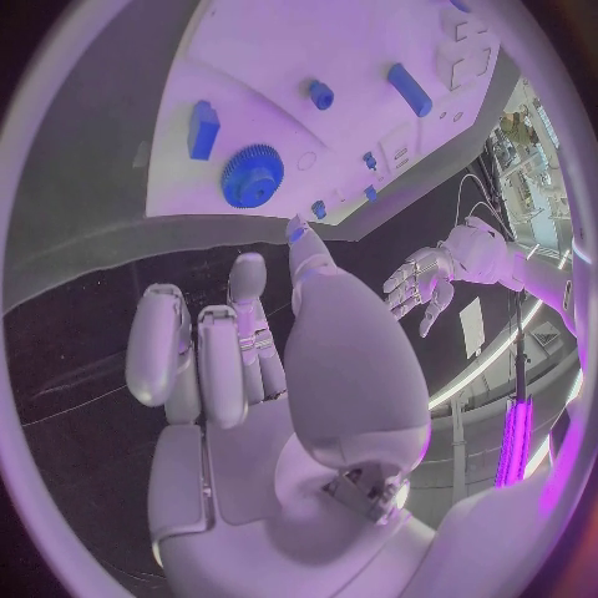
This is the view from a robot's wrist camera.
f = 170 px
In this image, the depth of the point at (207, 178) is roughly 4.9 in.
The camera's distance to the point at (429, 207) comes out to 22.7 in.
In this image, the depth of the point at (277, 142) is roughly 5.0 in.
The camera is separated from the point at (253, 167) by 4.9 in.
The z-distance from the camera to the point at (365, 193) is 11.8 in.
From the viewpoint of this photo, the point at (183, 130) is 3.0 in away.
